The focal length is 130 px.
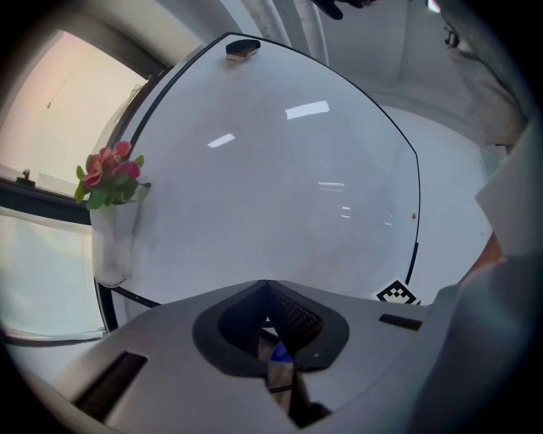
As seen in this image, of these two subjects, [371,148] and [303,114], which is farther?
[371,148]

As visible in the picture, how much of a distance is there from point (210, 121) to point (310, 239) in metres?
0.329

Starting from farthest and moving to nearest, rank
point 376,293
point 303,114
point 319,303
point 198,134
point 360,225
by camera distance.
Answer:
point 360,225
point 303,114
point 198,134
point 376,293
point 319,303

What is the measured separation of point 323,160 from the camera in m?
0.278

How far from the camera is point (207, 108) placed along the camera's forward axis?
8.21 inches

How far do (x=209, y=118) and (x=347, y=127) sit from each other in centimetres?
37.7

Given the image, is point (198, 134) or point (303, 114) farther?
point (303, 114)

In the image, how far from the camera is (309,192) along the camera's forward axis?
269mm

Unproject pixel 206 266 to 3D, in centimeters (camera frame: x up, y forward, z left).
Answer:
(-9.4, 21.8, 11.9)

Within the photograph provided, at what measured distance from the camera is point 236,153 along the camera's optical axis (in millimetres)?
228

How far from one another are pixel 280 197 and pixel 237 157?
11.5cm

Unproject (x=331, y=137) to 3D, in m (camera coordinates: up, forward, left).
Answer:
(0.209, 0.285, -0.161)

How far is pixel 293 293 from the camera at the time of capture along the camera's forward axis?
0.079m

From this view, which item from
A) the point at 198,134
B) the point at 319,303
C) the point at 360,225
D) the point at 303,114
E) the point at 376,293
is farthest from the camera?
the point at 360,225

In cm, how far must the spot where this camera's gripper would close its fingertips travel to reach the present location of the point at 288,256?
15.5

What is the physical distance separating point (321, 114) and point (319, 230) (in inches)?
12.26

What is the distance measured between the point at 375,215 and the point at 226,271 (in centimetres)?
44.8

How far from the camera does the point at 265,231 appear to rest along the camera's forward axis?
245 mm

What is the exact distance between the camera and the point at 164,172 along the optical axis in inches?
7.66

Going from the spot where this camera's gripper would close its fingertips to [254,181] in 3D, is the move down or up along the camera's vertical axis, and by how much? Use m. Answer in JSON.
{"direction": "up", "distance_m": 0.121}

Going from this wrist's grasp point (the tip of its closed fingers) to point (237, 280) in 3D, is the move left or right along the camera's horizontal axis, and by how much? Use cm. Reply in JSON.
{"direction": "left", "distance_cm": 7.2}

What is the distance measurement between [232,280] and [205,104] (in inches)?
14.80

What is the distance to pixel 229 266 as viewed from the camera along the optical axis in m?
0.229

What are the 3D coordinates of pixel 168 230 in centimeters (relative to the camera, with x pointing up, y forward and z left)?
(-2.6, 20.0, 18.8)

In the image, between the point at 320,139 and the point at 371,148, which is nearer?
the point at 320,139

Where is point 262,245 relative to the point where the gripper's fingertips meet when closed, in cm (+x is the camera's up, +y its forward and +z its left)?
(-0.2, 13.5, 2.2)

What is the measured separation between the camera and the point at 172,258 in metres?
0.202
